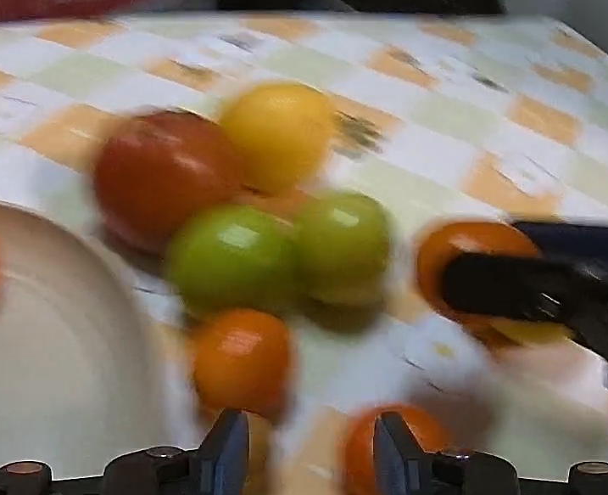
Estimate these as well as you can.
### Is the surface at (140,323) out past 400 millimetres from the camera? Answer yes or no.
No.

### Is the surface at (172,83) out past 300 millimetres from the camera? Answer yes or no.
Yes.

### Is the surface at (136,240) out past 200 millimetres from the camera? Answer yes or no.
Yes.

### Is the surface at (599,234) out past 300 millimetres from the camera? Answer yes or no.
No.

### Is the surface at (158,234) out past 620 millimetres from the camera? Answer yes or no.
No.

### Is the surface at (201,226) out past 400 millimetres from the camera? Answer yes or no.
No.

